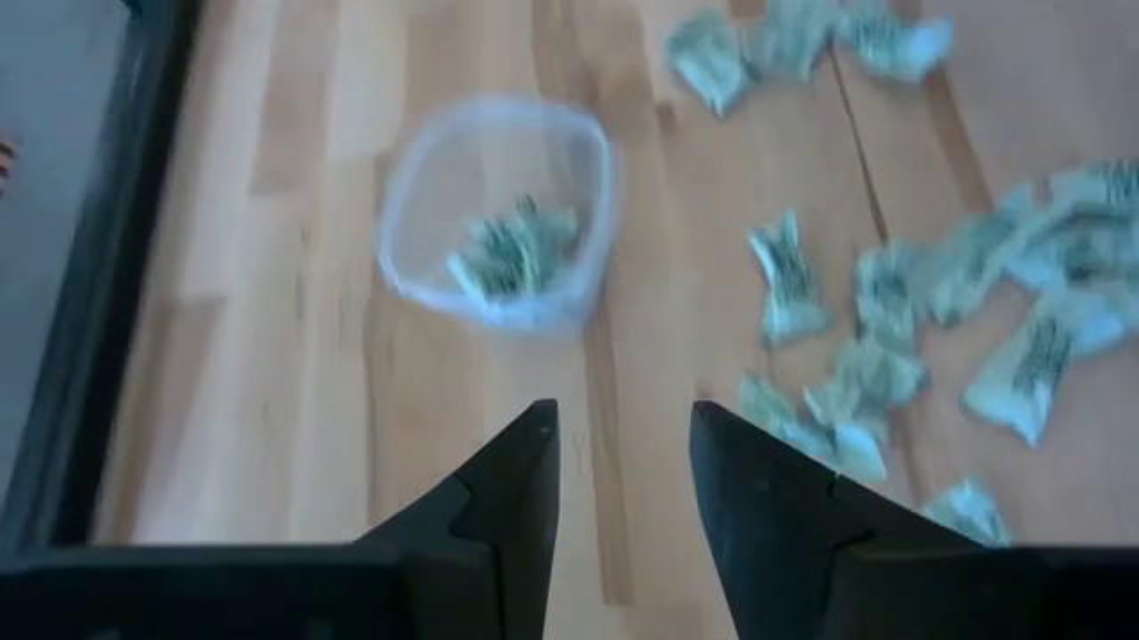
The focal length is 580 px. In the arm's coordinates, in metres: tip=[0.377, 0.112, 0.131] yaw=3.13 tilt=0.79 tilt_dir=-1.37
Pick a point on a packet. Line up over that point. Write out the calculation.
Packet: at (796, 317)
Going straight down, the gripper lands at: (670, 504)
Error right in the image ≈ 0.054 m
Error up in the image ≈ 0.069 m
Image right, in the arm's axes = (cos(yaw), sin(yaw)) = (cos(3.13), sin(3.13)) = (-1.000, 0.012)
Image up, in the arm's axes = (-sin(yaw), cos(yaw)) = (-0.012, -1.000)
Move = error right * image right + error up * image up = 0.054 * (-1.000, 0.012) + 0.069 * (-0.012, -1.000) = (-0.055, -0.068) m
Goal = tip + move = (0.377, 0.112) + (-0.055, -0.068) = (0.322, 0.044) m
Length of the move = sqrt((-0.055)^2 + (-0.068)^2) = 0.087 m
Lined up before moving (within 0.02 m)? 0.087 >= 0.02, so no
